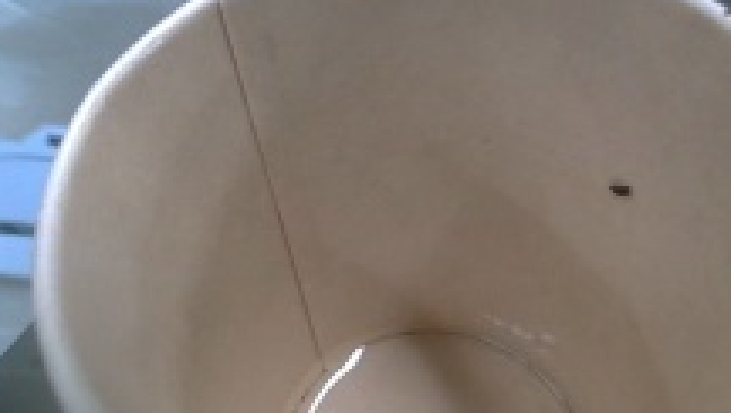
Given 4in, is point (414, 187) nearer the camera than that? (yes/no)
No
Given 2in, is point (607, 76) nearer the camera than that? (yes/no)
No
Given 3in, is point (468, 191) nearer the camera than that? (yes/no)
No
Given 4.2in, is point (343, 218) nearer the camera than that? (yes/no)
No
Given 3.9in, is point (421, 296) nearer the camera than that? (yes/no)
No
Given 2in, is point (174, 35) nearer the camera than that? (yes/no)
No
